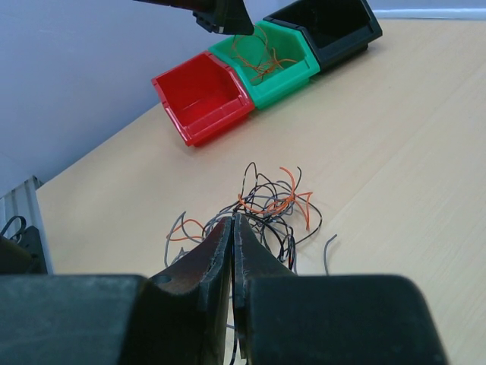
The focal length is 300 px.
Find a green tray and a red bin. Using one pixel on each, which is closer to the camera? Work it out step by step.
Green tray: pixel (279, 83), depth ≈ 46.2 cm
Red bin: pixel (205, 98), depth ≈ 59.1 cm
Comparison: 46.2 < 59.1
Closer: green tray
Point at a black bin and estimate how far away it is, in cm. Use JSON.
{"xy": [338, 28], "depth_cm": 55.4}
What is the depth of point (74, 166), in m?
0.595
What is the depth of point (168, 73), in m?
0.544
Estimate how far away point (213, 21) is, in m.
0.433
